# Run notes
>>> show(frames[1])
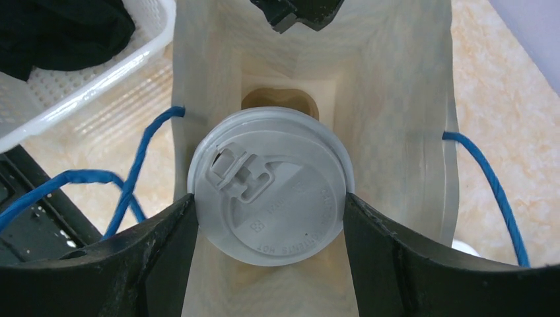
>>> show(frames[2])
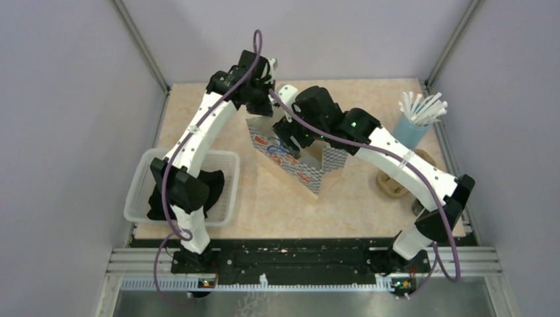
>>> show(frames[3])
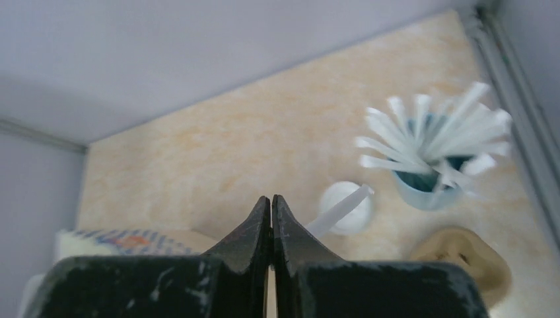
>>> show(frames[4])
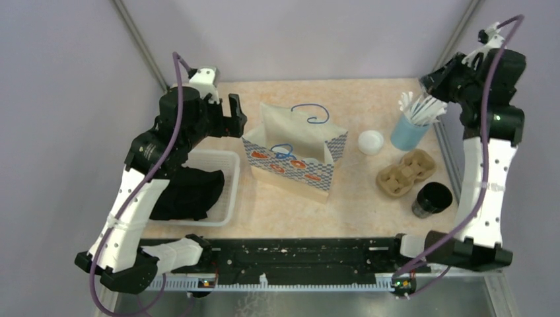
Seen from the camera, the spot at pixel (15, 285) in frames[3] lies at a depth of seventy-six centimetres.
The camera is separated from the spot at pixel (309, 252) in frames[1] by fifteen centimetres.
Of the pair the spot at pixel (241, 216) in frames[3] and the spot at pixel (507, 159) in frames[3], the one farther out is the spot at pixel (241, 216) in frames[3].
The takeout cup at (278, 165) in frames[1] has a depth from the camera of fourteen centimetres.
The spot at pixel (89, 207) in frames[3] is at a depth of eighty-seven centimetres.
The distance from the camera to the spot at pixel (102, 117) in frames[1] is forty centimetres.
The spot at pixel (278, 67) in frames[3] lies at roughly sixty-nine centimetres from the camera.
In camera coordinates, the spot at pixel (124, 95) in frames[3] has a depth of seventy-five centimetres.
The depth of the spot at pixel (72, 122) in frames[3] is eighty-five centimetres.
